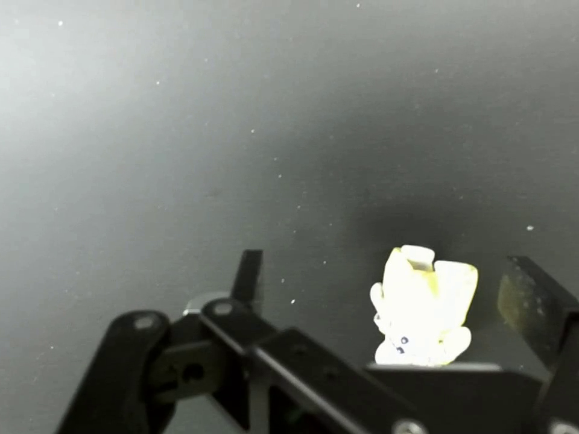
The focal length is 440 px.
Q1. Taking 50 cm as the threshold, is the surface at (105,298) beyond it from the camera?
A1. no

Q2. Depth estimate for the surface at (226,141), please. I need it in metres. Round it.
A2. ~0.21 m

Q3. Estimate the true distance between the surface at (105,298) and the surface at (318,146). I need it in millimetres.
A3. ~144 mm

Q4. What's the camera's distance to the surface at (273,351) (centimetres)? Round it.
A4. ~9 cm

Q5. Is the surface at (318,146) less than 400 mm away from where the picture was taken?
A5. yes

